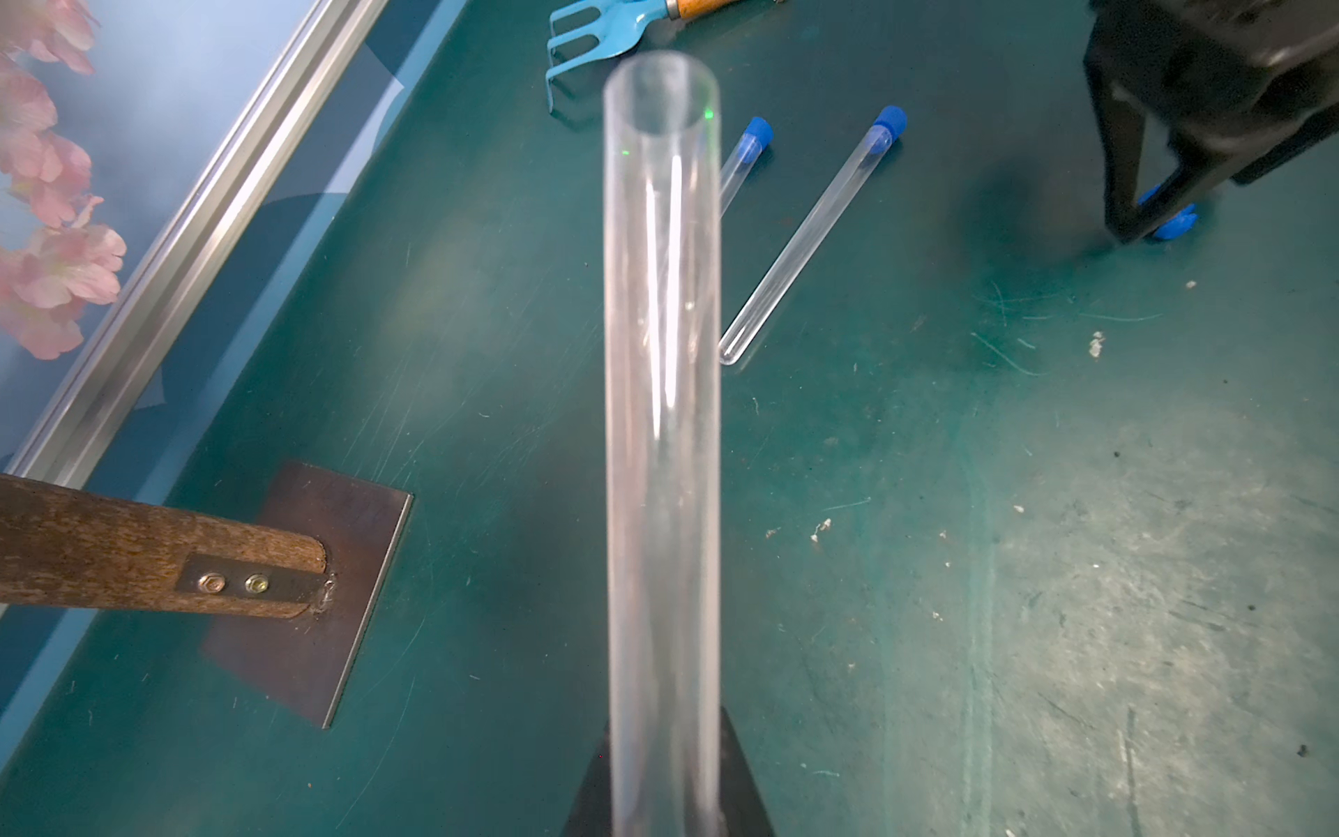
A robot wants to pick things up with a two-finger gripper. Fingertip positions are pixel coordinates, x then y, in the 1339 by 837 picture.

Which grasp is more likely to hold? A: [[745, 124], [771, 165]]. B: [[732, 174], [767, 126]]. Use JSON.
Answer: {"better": "A", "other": "slips"}

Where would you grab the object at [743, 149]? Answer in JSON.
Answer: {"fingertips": [[732, 137], [771, 163]]}

